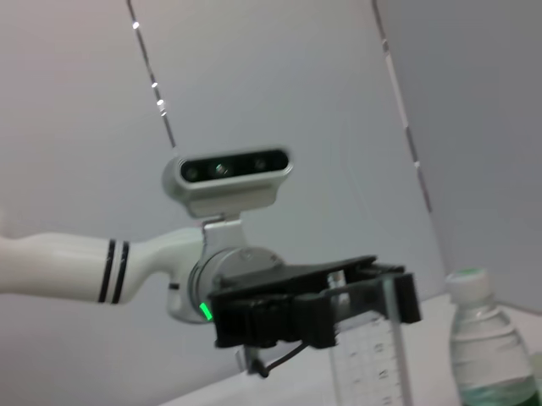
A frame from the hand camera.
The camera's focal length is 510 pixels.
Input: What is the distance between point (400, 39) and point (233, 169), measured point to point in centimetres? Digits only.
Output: 60.0
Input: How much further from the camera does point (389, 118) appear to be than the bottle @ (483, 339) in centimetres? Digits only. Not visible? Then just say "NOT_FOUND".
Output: 52.3
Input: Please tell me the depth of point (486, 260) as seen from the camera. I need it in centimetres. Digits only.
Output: 81.7
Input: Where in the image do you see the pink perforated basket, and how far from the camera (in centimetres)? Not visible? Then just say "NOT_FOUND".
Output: NOT_FOUND
